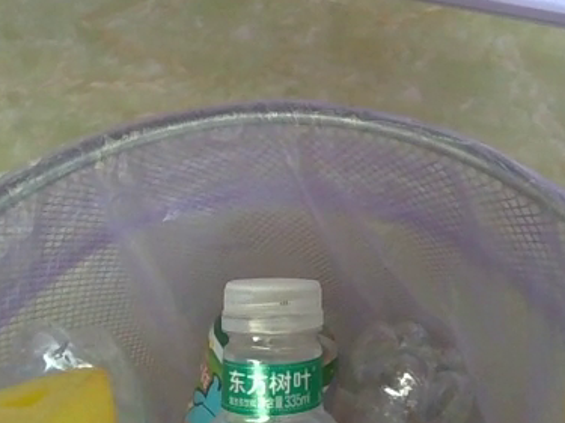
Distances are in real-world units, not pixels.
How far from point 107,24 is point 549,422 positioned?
55.7cm

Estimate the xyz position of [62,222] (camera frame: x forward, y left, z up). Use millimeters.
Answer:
(208, 75, -3)

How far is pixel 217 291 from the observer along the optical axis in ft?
0.89

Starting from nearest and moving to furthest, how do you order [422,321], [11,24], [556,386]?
[556,386] → [422,321] → [11,24]

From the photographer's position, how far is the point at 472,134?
495 millimetres

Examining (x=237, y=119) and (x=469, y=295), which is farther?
(x=469, y=295)

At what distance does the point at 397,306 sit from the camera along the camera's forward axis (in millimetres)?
272

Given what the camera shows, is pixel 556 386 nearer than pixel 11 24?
Yes

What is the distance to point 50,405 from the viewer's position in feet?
0.27

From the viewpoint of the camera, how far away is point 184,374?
289 millimetres

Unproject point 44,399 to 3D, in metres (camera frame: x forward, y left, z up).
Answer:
(0.084, 0.032, -0.025)

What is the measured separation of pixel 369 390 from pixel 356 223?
0.09m

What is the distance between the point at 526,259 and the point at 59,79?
521mm

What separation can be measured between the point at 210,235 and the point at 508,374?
0.13m

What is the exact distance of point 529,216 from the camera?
0.569 ft

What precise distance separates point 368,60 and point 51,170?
40.7 centimetres

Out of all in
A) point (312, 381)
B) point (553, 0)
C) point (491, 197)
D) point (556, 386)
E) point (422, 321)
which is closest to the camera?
point (491, 197)

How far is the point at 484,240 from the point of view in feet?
0.66

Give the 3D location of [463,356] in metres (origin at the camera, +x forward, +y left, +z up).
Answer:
(0.262, -0.081, -0.064)

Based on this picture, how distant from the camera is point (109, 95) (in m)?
0.57

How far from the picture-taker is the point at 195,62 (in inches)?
22.58

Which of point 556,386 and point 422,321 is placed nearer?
point 556,386

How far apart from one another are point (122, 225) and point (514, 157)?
364mm
